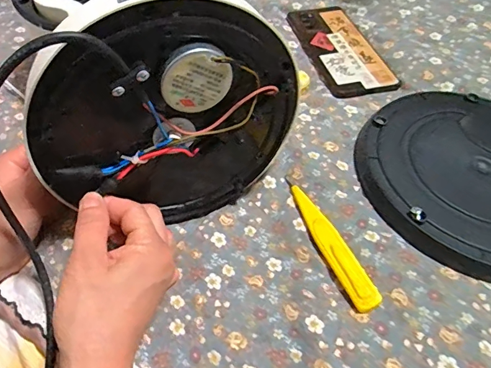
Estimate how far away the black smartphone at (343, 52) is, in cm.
50.3
